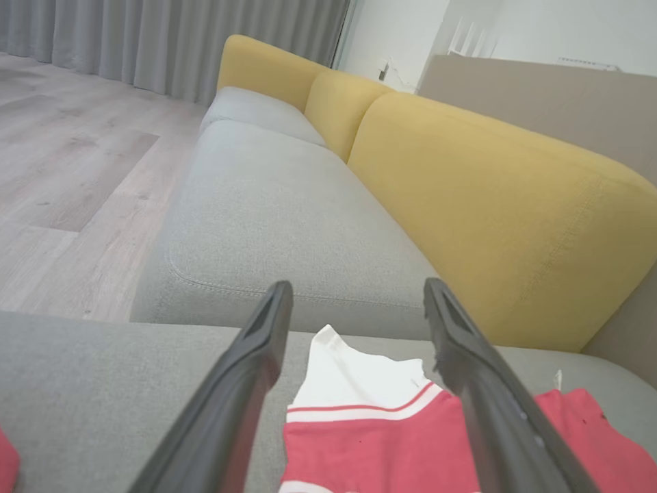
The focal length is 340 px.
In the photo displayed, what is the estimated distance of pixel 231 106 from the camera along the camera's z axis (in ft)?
5.442

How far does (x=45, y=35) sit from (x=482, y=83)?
3.371 m

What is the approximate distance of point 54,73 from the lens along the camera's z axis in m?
2.600

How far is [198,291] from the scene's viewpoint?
0.470 metres

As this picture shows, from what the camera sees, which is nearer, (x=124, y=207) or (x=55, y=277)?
(x=55, y=277)

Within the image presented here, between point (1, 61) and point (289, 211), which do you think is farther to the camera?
point (1, 61)

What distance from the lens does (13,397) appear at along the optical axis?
23.4 centimetres

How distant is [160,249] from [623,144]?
100.6 centimetres

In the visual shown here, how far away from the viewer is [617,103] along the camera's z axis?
0.758 m

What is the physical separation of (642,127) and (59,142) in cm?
208.1

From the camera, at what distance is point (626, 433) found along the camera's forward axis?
367mm

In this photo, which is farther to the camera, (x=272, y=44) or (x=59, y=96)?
(x=272, y=44)

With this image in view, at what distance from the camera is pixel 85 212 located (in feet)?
3.705

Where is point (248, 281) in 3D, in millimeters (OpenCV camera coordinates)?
(-116, 52, 495)

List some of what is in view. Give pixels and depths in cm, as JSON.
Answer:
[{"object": "white sleeve", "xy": [356, 379], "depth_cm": 33.4}]

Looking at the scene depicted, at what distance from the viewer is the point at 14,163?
49.74 inches

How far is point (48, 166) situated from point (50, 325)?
4.415ft

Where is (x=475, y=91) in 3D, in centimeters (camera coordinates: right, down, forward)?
(57.2, -60.6, 127.6)
